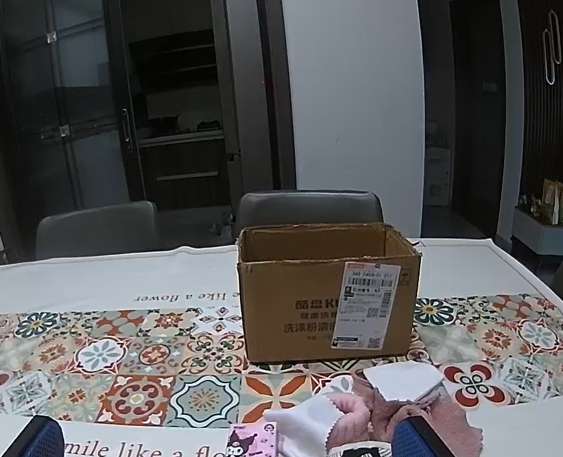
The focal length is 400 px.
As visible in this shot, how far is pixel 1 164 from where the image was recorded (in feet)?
5.63

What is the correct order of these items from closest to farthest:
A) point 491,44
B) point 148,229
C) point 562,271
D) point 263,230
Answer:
point 263,230 < point 562,271 < point 148,229 < point 491,44

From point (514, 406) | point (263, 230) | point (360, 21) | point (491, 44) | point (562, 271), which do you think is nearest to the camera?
point (514, 406)

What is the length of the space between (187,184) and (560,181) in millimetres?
3220

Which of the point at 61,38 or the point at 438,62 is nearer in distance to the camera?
the point at 61,38

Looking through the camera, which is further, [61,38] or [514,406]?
[61,38]

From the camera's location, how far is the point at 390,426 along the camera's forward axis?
363 mm

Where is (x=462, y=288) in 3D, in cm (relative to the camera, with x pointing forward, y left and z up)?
(72.6, -35.9, -10.2)

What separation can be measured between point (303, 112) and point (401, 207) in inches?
24.01

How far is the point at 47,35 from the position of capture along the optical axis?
1.56 meters

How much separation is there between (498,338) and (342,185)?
125.2 centimetres

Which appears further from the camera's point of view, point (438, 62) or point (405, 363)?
point (438, 62)

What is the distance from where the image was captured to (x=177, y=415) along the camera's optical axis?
430 millimetres

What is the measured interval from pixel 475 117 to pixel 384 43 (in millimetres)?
2112

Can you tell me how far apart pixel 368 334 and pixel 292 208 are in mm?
530

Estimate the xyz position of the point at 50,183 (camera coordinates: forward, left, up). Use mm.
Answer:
(1825, 1176, 283)

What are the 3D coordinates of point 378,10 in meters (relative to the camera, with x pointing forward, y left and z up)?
(1.505, -0.437, 0.955)

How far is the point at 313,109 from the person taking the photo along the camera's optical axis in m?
1.65

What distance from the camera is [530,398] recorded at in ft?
1.40

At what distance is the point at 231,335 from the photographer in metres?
0.60

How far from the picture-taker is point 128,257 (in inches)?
36.80

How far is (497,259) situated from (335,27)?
116.6cm

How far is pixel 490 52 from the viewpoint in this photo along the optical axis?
2721 millimetres
